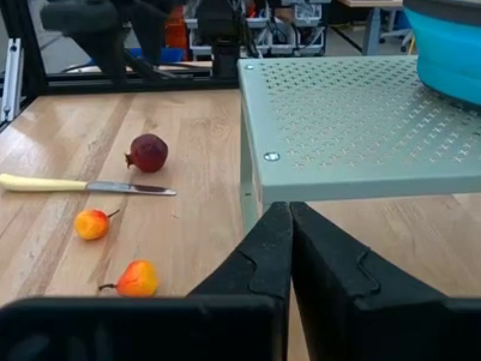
**Question:** Not the length, the width: how wide is the round dark red fruit located at (x=146, y=156), in mm? A rough figure will do.
**Answer:** 46 millimeters

**Question:** The orange fruit located at (x=91, y=221) or the round dark red fruit located at (x=146, y=156), which one's closer?
**Answer:** Going with the orange fruit.

